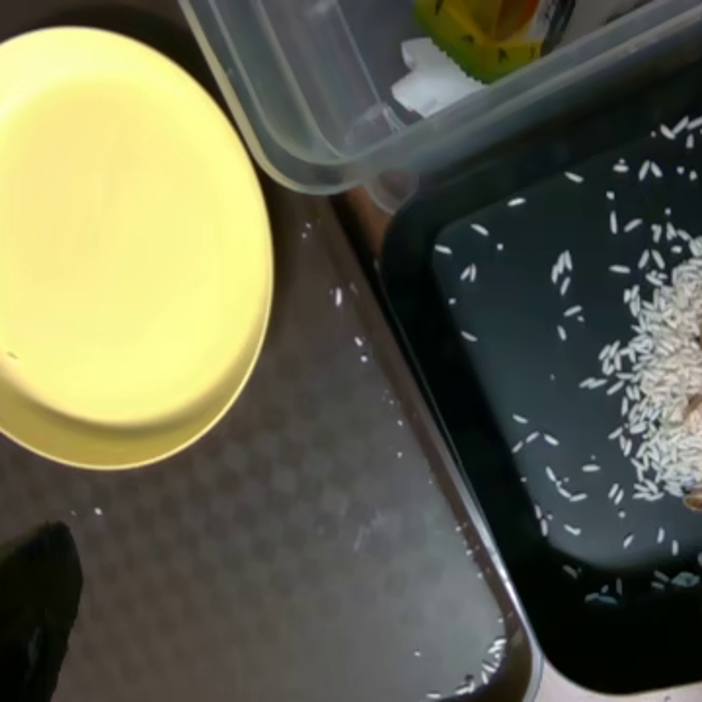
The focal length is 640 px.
<question>remaining end effector advance to the black tray at (624, 646)?
A. 10.5 centimeters
B. 22.0 centimeters
C. 15.2 centimeters</question>
<answer>A. 10.5 centimeters</answer>
<question>Operator question: is the black tray at (624, 646) on the right of the gripper?
A. No
B. Yes</question>
<answer>B. Yes</answer>
<question>What left-right and up-down translation of the end effector aligns it with the yellow plate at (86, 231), leaving depth alone?
A. right 13.5 centimeters, then up 0.1 centimeters
B. left 13.5 centimeters, then up 0.1 centimeters</question>
<answer>B. left 13.5 centimeters, then up 0.1 centimeters</answer>
<question>How much more must the gripper move forward for its fingers to be level with the yellow plate?
A. 20.8 centimeters
B. 14.4 centimeters</question>
<answer>A. 20.8 centimeters</answer>
